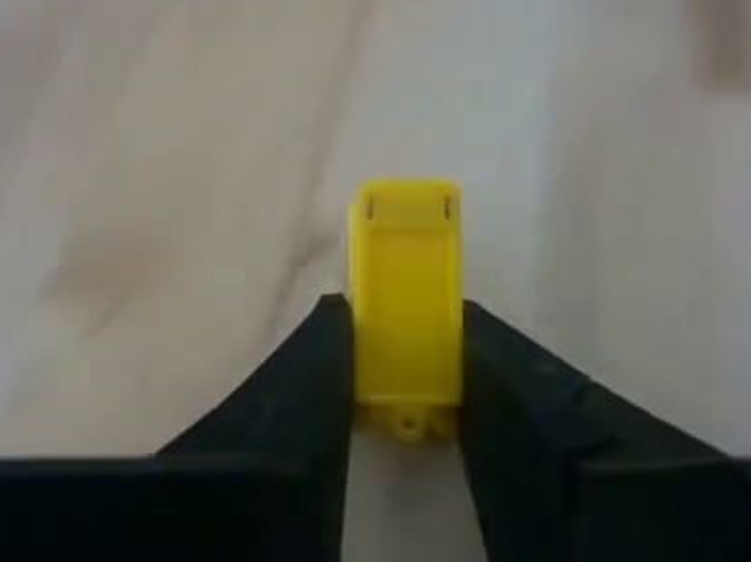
**Question:** Any idea how wide the yellow tape roll is?
**Answer:** 0.7 inches.

